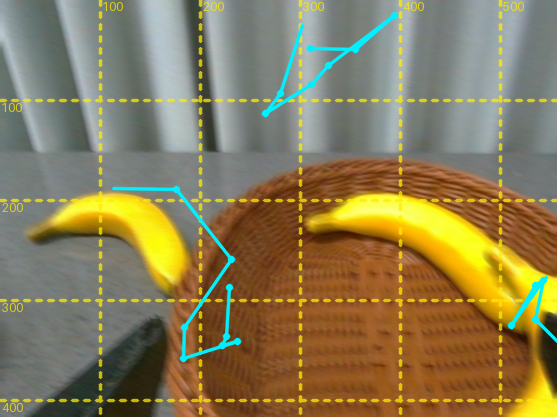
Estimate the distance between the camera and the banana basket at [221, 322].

About 0.279 metres

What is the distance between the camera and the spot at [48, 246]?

About 0.435 metres

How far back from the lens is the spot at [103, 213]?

About 0.426 metres

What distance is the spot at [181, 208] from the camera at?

About 0.494 metres

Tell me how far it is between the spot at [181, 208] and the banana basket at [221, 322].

About 0.236 metres

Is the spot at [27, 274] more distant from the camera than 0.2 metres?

Yep

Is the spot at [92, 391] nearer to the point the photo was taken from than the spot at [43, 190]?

Yep

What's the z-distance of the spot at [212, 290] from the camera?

About 0.286 metres

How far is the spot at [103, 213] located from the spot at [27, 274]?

About 0.080 metres

